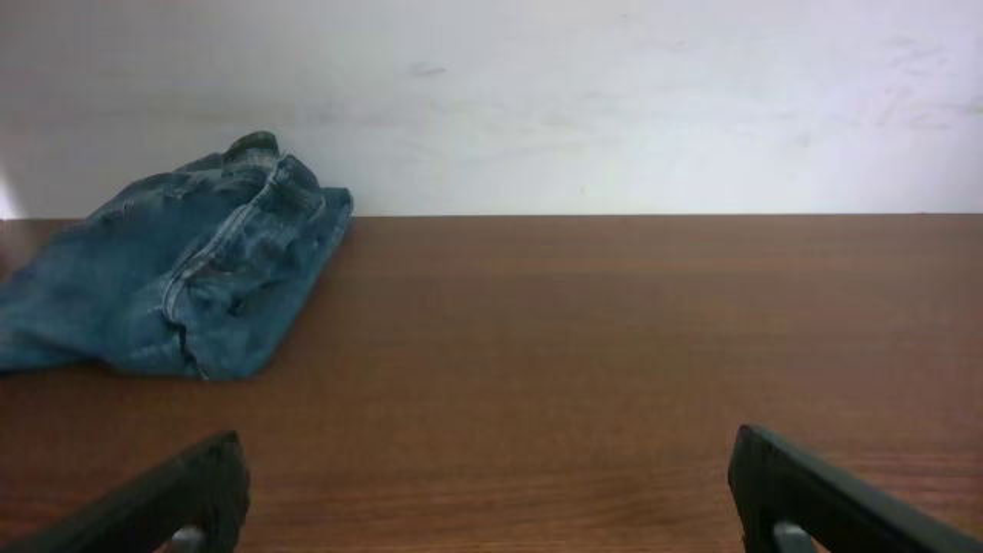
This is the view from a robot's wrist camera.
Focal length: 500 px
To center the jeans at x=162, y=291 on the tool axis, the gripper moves 21.8 cm left and 7.8 cm down.
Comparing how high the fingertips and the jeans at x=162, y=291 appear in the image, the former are lower.
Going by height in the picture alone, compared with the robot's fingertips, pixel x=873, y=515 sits lower.
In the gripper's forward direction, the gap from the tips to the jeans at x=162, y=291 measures 21.6 cm.
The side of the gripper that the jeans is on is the left.
